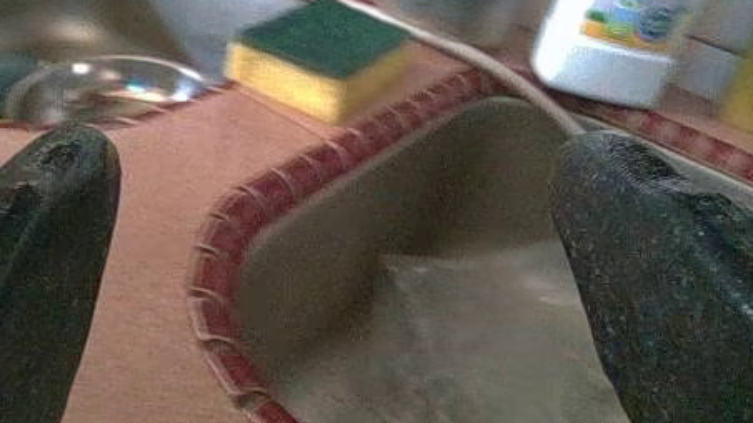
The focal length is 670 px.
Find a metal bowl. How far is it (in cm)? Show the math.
Pixel: (102, 87)
Endpoints: (4, 100), (203, 78)
Apparent size = sqrt((203 - 4)^2 + (100 - 78)^2) = 200 px
Real size ≈ 13.5 cm
Depth = focal length * real size / apparent size = 670 * 13.5 / 200 = 45.2 cm
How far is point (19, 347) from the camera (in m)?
0.066
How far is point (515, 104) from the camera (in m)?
0.422
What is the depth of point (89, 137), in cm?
9.2
